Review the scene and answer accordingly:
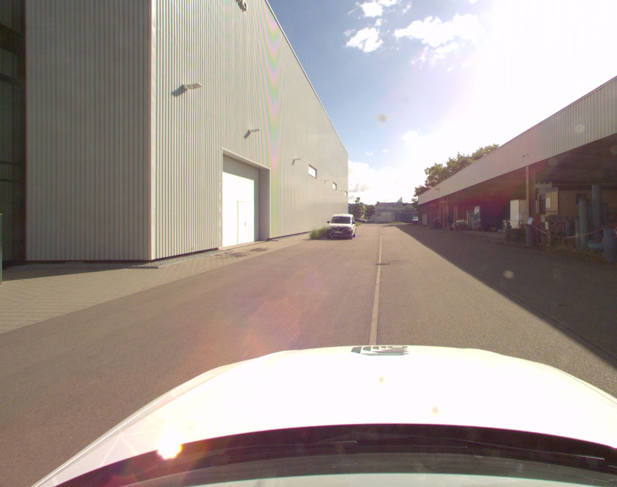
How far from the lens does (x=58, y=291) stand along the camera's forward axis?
7937 millimetres

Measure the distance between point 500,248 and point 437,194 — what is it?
31.6 m

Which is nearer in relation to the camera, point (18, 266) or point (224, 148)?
point (18, 266)

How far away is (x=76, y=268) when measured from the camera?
11471mm

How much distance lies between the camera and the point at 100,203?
11765 mm

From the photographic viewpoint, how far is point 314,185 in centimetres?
3528

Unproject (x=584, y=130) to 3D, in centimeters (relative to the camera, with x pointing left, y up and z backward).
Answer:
(-985, 397, -1043)

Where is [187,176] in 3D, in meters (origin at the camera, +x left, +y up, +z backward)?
(4.15, 2.43, -13.27)

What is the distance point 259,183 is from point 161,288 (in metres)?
14.9

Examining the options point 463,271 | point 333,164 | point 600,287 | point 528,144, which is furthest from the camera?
point 333,164

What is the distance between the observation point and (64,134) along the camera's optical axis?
11.8m

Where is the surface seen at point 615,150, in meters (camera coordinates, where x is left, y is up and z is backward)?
(-17.08, 5.06, -16.02)

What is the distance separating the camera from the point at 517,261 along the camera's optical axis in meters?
9.76

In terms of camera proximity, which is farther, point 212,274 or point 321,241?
point 321,241

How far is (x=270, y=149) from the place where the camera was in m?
21.9

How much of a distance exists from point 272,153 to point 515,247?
15245 millimetres

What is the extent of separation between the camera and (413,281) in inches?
319

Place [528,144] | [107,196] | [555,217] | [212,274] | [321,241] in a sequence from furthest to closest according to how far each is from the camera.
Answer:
[321,241], [528,144], [555,217], [107,196], [212,274]

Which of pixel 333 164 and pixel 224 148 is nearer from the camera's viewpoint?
pixel 224 148

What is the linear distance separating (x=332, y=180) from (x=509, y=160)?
31.6 meters

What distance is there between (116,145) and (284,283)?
7150mm

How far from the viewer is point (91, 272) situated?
10.6 metres

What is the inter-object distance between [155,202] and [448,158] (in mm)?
73631
